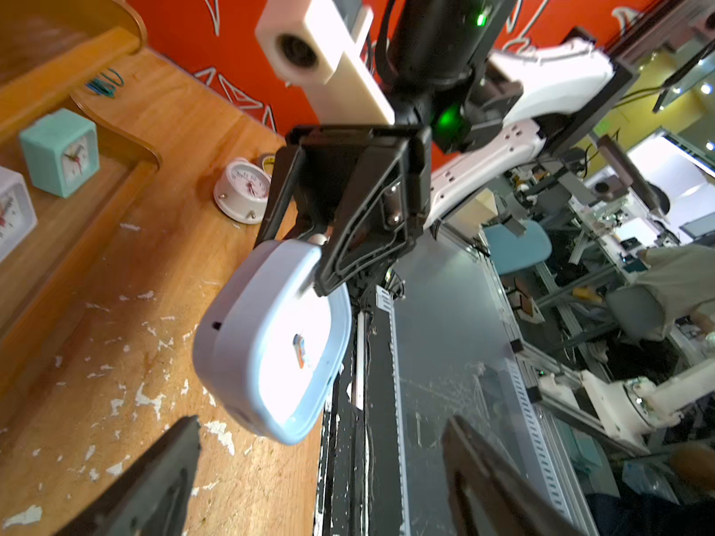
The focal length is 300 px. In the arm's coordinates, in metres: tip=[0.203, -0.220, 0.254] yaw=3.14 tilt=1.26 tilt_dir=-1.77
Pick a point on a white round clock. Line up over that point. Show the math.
White round clock: at (242, 186)
Going straight down, the gripper lands at: (168, 506)
Error right in the image ~ -0.014 m (as if seen from straight overhead; perspective puts the point's pixel right of the landing spot)
Error up in the image ~ 0.347 m
Image right, in the arm's axes = (cos(yaw), sin(yaw)) = (cos(3.14), sin(3.14)) = (-1.000, 0.002)
Image up, in the arm's axes = (-sin(yaw), cos(yaw)) = (-0.002, -1.000)
Move = error right * image right + error up * image up = -0.014 * (-1.000, 0.002) + 0.347 * (-0.002, -1.000) = (0.013, -0.347) m
Target = tip + move = (0.203, -0.220) + (0.013, -0.347) = (0.216, -0.567) m
Distance to move = sqrt(0.013**2 + (-0.347)**2) = 0.347 m
Lined up before the move (within 0.02 m)? 0.347 >= 0.02, so no
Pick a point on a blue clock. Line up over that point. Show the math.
Blue clock: at (60, 140)
Going straight down, the gripper lands at: (168, 506)
Error right in the image ~ -0.189 m
Error up in the image ~ 0.241 m
Image right, in the arm's axes = (cos(yaw), sin(yaw)) = (cos(3.14), sin(3.14)) = (-1.000, 0.002)
Image up, in the arm's axes = (-sin(yaw), cos(yaw)) = (-0.002, -1.000)
Move = error right * image right + error up * image up = -0.189 * (-1.000, 0.002) + 0.241 * (-0.002, -1.000) = (0.189, -0.241) m
Target = tip + move = (0.203, -0.220) + (0.189, -0.241) = (0.392, -0.461) m
Distance to move = sqrt(0.189**2 + (-0.241)**2) = 0.306 m
Lined up before the move (within 0.02 m)? 0.306 >= 0.02, so no
